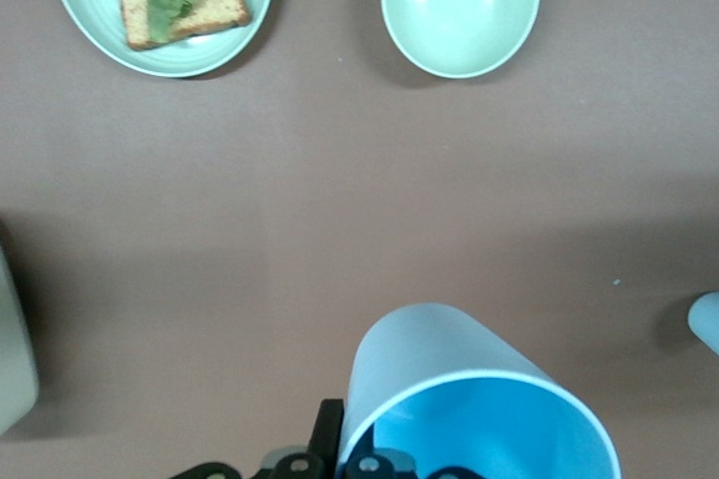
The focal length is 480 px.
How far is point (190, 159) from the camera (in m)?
0.497
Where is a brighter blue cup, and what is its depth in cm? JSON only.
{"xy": [449, 394], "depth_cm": 21.2}
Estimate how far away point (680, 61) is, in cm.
47.9
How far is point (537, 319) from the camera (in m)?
0.552
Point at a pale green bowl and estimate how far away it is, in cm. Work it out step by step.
Pixel: (460, 14)
Edges: (384, 18), (535, 18)
Span in the image = 535 - 384 = 151 px
True span ≈ 13.3 cm
Distance = focal length · true span / span in the image = 480 · 13.3 / 151 = 42.3 cm
